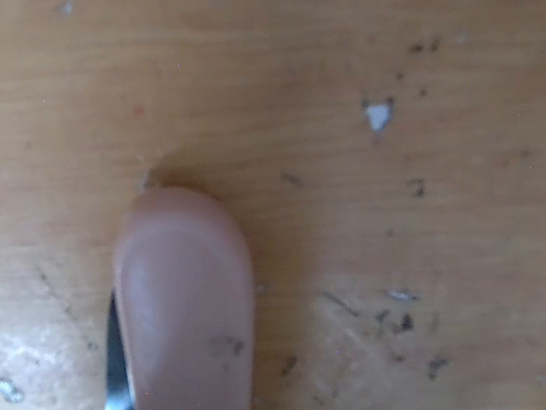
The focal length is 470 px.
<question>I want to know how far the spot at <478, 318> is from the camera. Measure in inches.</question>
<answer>3.6</answer>
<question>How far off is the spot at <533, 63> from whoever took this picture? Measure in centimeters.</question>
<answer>8.1</answer>
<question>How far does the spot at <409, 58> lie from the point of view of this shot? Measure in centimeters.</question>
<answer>7.7</answer>
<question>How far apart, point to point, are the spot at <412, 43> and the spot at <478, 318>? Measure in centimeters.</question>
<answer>4.6</answer>
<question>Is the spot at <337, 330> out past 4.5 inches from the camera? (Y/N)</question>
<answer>N</answer>
